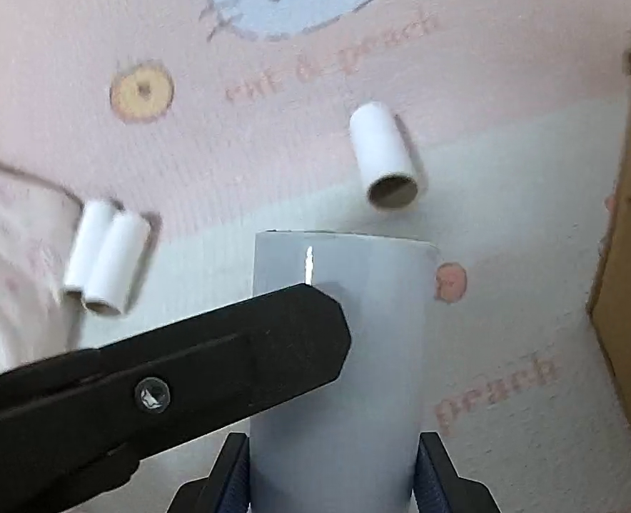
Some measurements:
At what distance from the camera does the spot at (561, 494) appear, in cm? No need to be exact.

21 cm.

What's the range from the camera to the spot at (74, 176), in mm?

446 mm.

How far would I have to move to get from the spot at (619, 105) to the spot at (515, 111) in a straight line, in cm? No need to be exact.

13 cm.

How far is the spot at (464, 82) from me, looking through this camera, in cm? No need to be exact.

41 cm.

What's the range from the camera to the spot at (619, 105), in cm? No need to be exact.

38 cm.

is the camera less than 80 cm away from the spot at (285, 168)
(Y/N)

Y.

